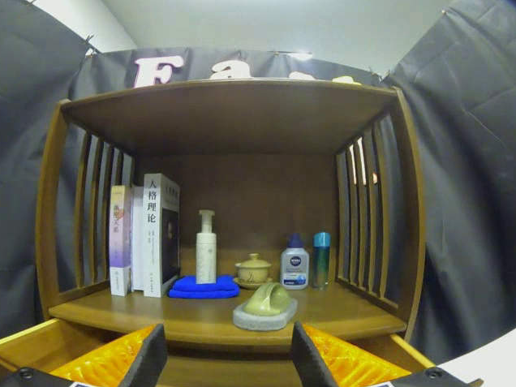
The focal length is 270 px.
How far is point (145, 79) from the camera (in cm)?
119.6
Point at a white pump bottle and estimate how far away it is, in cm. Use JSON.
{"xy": [204, 238], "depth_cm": 55.2}
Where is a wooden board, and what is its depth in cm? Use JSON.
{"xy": [215, 117], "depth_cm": 43.4}
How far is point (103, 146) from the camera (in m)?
0.48
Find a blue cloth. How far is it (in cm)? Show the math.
Position in the image: (186, 289)
Endpoints: (172, 286), (238, 286)
Size in the image = 238 - 172 = 66 px
True size: about 12.6 cm
Depth = focal length * true size / size in the image = 270 * 12.6 / 66 = 51.5 cm
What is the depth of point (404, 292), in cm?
30.0
